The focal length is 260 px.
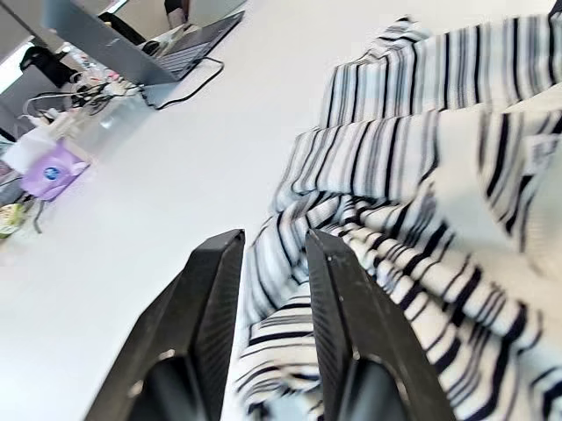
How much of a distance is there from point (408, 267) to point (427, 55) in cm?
19.1

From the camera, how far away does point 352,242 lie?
15.8 cm

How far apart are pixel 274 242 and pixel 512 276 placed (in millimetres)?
131

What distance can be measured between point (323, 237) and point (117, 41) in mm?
671

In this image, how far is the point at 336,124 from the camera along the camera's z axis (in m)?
0.24

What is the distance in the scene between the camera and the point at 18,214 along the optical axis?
1.861ft

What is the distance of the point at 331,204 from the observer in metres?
0.18

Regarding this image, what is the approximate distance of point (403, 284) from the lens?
0.441 ft

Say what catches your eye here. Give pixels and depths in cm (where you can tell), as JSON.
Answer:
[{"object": "open grey laptop", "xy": [171, 49]}, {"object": "small purple box", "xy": [51, 166], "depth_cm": 53.0}]

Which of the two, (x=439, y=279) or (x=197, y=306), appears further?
(x=439, y=279)

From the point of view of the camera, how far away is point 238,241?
8.7 centimetres

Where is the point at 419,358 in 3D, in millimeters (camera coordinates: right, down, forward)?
(28, 27, 55)

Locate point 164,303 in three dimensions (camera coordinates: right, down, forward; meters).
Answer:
(-0.027, 0.018, 0.062)

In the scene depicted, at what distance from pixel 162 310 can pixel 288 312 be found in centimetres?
11.0

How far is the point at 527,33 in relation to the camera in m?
0.18

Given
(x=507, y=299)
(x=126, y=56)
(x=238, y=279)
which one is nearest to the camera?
(x=238, y=279)

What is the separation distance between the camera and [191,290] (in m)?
0.06

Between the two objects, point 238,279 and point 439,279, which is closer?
point 238,279
